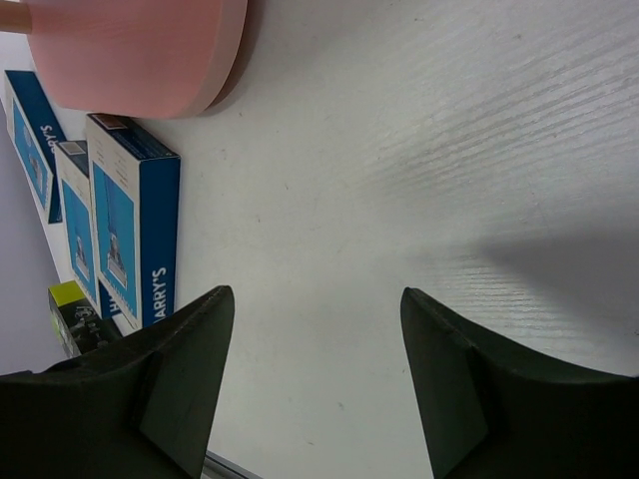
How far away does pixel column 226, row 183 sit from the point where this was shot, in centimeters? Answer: Approximately 27.8 cm.
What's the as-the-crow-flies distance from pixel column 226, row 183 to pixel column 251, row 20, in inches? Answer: ~4.2 in
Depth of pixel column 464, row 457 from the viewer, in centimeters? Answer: Somewhere near 8.2 cm.
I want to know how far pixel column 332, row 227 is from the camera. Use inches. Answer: It's about 8.5 in away.
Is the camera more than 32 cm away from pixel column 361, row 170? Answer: no
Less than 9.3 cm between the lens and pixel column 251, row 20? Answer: no
